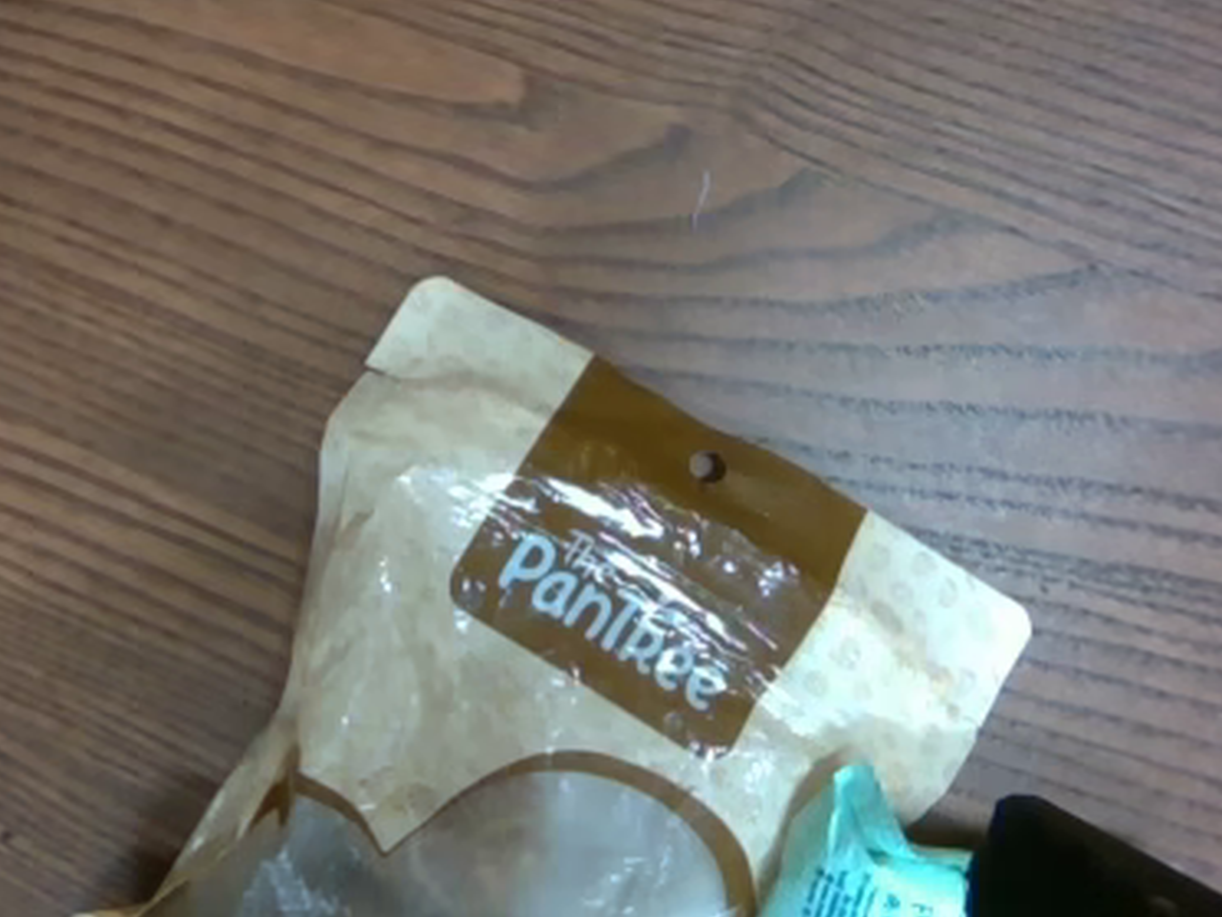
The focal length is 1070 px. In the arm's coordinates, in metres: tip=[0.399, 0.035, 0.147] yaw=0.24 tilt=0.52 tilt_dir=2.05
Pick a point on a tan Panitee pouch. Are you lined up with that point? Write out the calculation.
Tan Panitee pouch: pixel (625, 629)
Going straight down, the gripper lands at: (533, 655)
Offset right in the picture: about 0.019 m
Offset up in the picture: about 0.006 m
Picture right, in the arm's axes = (cos(yaw), sin(yaw)) = (cos(0.24), sin(0.24)) = (0.971, 0.238)
Picture up, in the arm's axes = (-sin(yaw), cos(yaw)) = (-0.238, 0.971)
Move = offset right * picture right + offset up * picture up = 0.019 * (0.971, 0.238) + 0.006 * (-0.238, 0.971) = (0.017, 0.010) m
Target = tip + move = (0.399, 0.035) + (0.017, 0.010) = (0.416, 0.045) m
Length of the move = sqrt(0.017^2 + 0.010^2) = 0.01972 m
Lined up (within 0.02 m)? 0.01972 < 0.02, so yes
